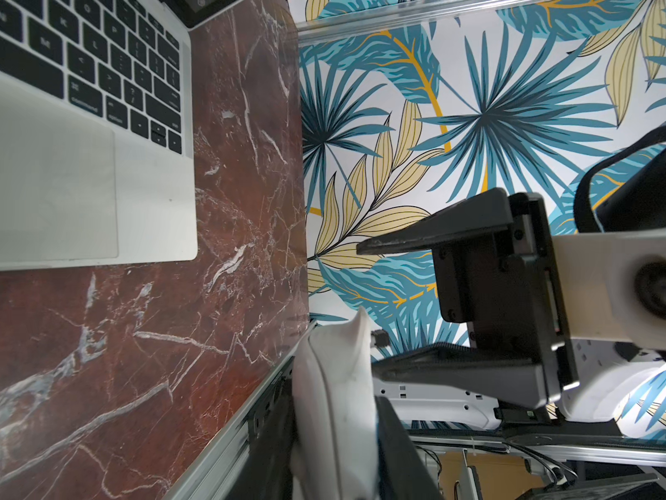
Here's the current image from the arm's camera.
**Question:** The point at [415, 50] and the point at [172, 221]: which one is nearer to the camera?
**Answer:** point at [172, 221]

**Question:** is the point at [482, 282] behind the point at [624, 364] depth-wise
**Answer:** no

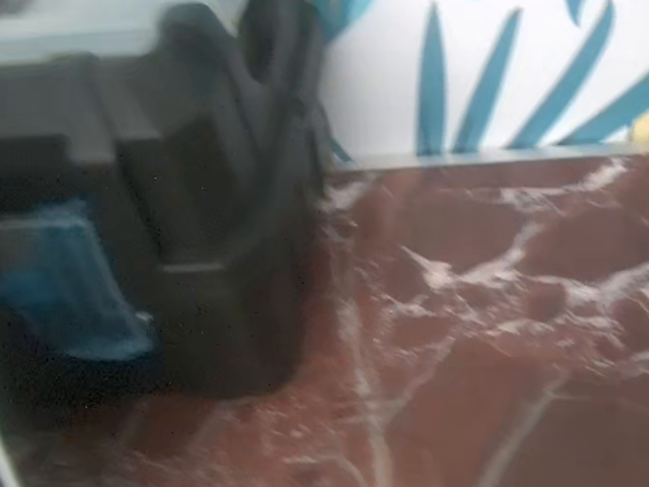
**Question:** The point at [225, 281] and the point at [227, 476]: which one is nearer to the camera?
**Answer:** point at [225, 281]

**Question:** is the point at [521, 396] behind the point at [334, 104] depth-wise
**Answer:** no

